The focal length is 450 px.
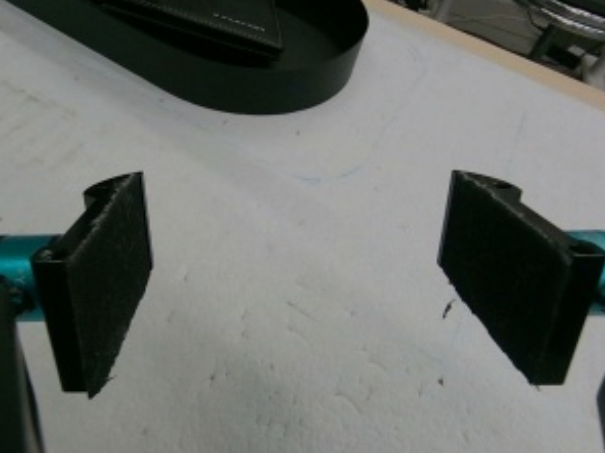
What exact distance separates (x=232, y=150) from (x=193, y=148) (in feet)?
0.065

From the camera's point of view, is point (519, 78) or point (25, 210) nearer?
point (25, 210)

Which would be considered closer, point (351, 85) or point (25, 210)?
point (25, 210)

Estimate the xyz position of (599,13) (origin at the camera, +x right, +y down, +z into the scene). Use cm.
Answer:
(52.1, -37.7, 83.5)

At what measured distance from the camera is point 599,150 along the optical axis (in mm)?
298

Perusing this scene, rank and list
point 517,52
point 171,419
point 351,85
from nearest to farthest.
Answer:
point 171,419, point 351,85, point 517,52

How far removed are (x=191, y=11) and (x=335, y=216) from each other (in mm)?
143

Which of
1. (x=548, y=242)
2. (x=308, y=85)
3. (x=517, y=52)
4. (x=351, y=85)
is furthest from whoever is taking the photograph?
(x=517, y=52)

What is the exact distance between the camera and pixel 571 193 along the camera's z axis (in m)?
0.264

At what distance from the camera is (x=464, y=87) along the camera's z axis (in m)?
0.311

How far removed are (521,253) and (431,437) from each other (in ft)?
0.319

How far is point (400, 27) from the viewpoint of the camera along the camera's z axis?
0.348 m

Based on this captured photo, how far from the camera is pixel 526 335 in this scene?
0.298ft

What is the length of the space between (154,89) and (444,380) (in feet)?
0.673

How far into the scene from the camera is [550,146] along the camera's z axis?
28.9 centimetres

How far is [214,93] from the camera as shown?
236mm

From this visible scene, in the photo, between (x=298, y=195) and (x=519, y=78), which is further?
(x=519, y=78)

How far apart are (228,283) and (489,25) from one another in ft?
6.746

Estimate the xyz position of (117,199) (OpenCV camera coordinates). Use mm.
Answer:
(-39, -6, 91)

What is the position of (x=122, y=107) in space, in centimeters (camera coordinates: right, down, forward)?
(-9.7, -6.4, 23.0)

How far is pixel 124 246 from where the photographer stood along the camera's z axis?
0.093 metres

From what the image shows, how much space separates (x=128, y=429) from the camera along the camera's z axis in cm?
13.9

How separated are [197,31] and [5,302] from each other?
0.217 metres
